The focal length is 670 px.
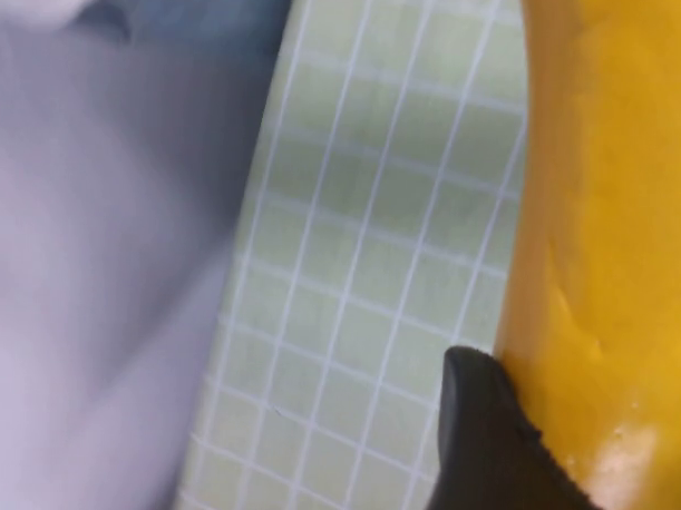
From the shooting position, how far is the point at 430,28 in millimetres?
394

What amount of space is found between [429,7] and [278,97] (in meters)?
0.115

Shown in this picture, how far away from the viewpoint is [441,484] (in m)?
0.069

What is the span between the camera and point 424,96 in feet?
1.327

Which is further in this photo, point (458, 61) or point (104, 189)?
point (104, 189)

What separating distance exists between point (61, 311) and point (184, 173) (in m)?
0.180

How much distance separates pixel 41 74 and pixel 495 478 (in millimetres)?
561

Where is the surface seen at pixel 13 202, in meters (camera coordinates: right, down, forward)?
(-0.279, -0.045, 0.576)

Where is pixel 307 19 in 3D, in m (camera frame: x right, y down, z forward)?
(-0.021, -0.150, 0.430)

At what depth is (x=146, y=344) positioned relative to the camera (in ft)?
1.837

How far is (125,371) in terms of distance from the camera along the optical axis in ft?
1.881

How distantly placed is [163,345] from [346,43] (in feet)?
0.945

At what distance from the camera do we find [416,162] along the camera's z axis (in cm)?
41.4

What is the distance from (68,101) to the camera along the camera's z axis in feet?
1.757

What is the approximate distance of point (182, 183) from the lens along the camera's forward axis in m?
0.514

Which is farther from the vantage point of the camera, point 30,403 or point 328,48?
point 30,403
